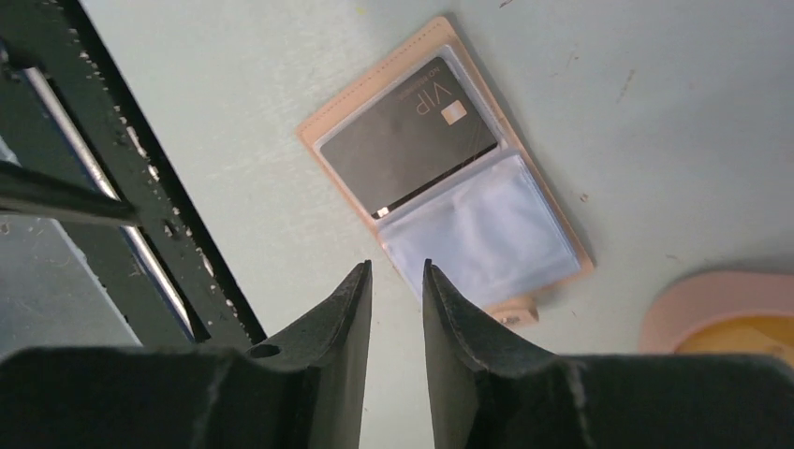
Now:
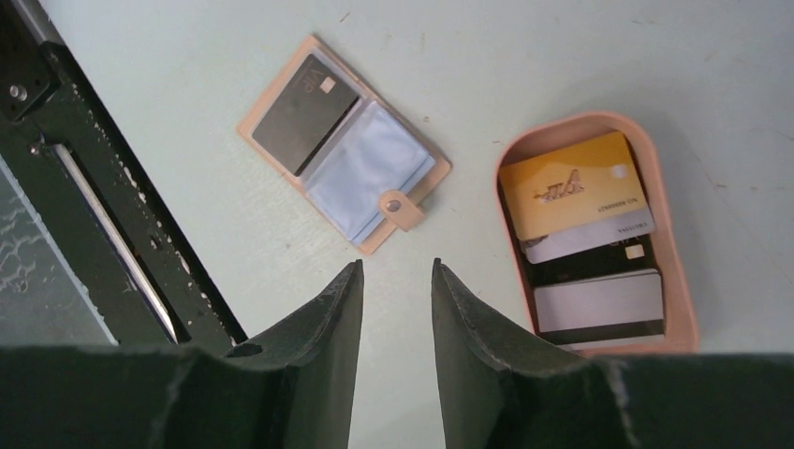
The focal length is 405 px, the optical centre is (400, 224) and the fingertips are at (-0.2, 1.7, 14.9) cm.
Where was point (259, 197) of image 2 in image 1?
[315, 221]
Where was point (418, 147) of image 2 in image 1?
[562, 241]
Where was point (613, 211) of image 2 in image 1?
out of view
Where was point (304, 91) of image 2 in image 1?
[415, 111]
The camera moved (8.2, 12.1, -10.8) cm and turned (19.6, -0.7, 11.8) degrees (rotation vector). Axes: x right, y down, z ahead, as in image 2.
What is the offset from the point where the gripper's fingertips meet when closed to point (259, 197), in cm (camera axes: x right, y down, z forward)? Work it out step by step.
Same point in image 1: (315, 221)
Lens distortion: small
Without the rotation = (315, 221) rotated by (-19.6, 0.7, -11.8) degrees = (331, 382)
Disparity in y = 382 - 197 = 185 px
Pixels from centre = 382 - 224 = 158 px
Depth = (focal length * move down - pixels from centre * move ahead) / disparity = (405 * 12.1 - 158 * (-10.8)) / 185 = (4900.5 - (-1706.4)) / 185 = 6606.9 / 185 = 35.7 cm
Right of the camera = (x - centre x) * depth / focal length = (259 - 400) * 35.7 / 405 = -12.4 cm
Down from the camera = (y - centre y) * depth / focal length = (197 - 224) * 35.7 / 405 = -2.4 cm
Offset = (right, down, depth) - fingertips = (-12.4, -2.4, 35.7) - (-0.2, 1.7, 14.9) = (-12.2, -4.1, 20.8) cm
If I closed now, would that point be between the fingertips? no
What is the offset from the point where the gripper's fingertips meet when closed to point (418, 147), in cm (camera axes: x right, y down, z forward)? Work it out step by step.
Same point in image 1: (562, 241)
Lens distortion: small
Without the rotation = (562, 241) rotated by (-19.6, 0.7, -11.8) degrees = (593, 349)
Disparity in y = 349 - 147 = 202 px
Pixels from centre = 349 - 224 = 125 px
Depth = (focal length * move down - pixels from centre * move ahead) / disparity = (405 * 12.1 - 125 * (-10.8)) / 202 = (4900.5 - (-1350)) / 202 = 6250.5 / 202 = 30.9 cm
Right of the camera = (x - centre x) * depth / focal length = (418 - 400) * 30.9 / 405 = 1.4 cm
Down from the camera = (y - centre y) * depth / focal length = (147 - 224) * 30.9 / 405 = -5.9 cm
Offset = (right, down, depth) - fingertips = (1.4, -5.9, 30.9) - (-0.2, 1.7, 14.9) = (1.6, -7.6, 16.0) cm
If I closed now, would that point be between the fingertips? no
